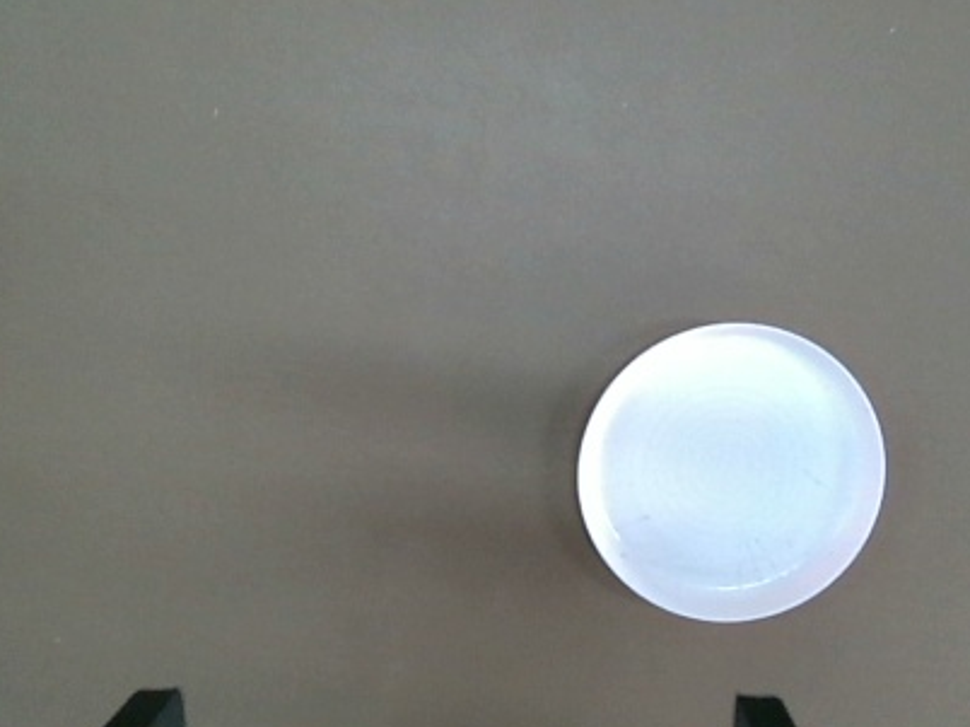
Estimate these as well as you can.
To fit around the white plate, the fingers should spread 18 centimeters.
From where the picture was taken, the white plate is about 57 centimeters away.
